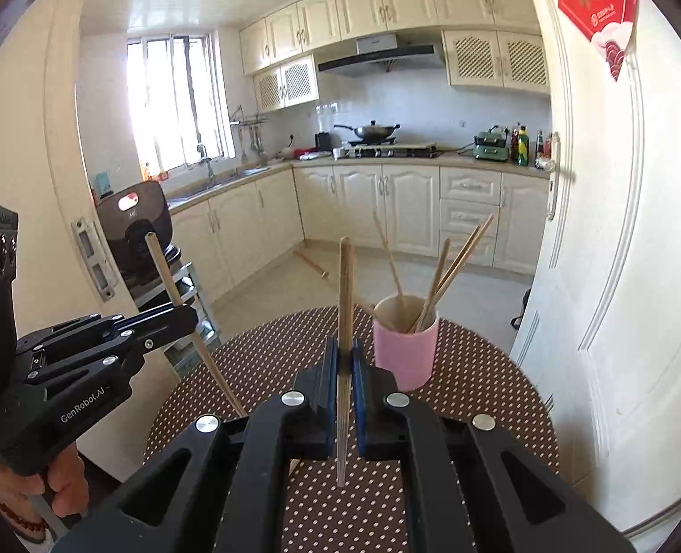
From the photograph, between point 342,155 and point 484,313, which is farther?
point 342,155

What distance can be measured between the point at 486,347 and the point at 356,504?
0.968 ft

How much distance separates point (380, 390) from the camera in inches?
3.34

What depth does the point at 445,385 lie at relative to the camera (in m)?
0.333

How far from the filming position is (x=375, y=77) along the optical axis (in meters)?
1.812

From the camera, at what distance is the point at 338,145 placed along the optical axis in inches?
90.61

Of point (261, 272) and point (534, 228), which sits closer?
point (534, 228)

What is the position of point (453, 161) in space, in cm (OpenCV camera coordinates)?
(70.2, -71.9, 151.1)

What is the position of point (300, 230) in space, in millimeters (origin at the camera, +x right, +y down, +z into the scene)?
(-341, -394, 2348)

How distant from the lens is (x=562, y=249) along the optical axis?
52.3 cm

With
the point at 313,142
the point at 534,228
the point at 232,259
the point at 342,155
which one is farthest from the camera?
the point at 313,142

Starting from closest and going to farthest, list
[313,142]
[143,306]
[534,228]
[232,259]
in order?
[143,306], [534,228], [232,259], [313,142]

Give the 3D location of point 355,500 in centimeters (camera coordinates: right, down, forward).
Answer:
(1.5, 23.2, 21.6)

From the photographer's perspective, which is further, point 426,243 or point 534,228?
point 426,243

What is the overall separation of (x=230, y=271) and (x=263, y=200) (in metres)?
0.573

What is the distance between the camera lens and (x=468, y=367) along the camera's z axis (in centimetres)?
35.1

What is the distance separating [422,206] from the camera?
5.736ft

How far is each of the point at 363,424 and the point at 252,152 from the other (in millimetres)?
2701

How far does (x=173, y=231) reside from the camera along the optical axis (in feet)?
4.430

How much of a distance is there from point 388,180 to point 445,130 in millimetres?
677

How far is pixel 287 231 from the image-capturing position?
221.4cm

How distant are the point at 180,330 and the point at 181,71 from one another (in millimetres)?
2579

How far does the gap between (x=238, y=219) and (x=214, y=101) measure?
125.7cm
